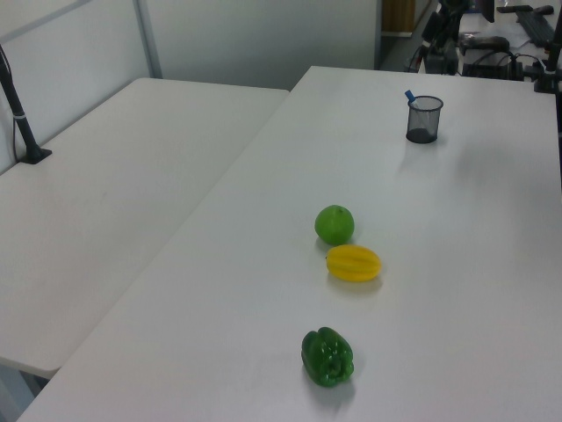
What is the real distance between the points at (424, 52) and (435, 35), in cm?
4.3
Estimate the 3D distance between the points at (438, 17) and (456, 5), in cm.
4.6
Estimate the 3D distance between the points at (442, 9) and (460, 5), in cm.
3.9
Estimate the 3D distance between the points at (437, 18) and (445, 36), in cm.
13.0
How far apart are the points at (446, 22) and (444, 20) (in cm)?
1.1
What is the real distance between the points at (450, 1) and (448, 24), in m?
0.053
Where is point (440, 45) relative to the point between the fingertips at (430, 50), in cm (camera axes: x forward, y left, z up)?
2.5, -3.0, 2.0
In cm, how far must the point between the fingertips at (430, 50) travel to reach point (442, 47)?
4.5
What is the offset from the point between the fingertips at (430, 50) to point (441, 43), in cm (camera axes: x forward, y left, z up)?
2.2, -3.2, 2.4
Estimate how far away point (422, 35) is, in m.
1.188
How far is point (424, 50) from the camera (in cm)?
121.8
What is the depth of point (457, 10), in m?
1.163
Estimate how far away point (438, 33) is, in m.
1.197
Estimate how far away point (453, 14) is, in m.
1.203
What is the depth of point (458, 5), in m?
1.156
